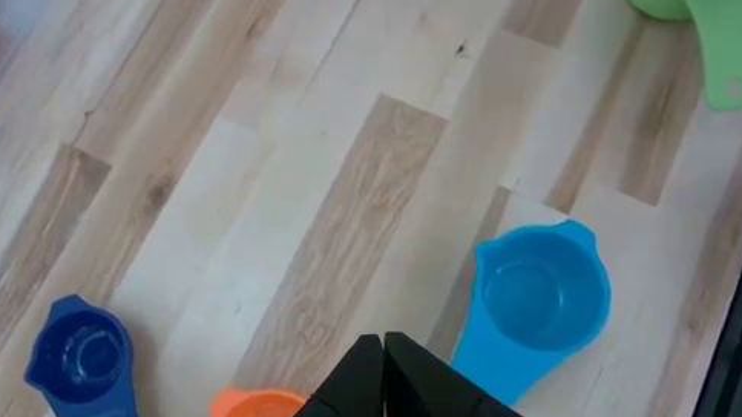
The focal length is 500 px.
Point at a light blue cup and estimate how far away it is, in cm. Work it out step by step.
Location: (541, 293)
Edge pixels: (517, 400), (554, 226)
Span in pixels = sqrt((554 - 517)^2 + (400 - 226)^2) = 178 px
Real span: about 9.1 cm
Depth = focal length * real span / span in pixels = 500 * 9.1 / 178 = 25.6 cm
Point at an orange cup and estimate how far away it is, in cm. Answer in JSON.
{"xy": [249, 411], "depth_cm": 25.3}
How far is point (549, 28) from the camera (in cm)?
31.8
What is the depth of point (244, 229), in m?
0.302
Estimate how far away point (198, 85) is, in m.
0.324
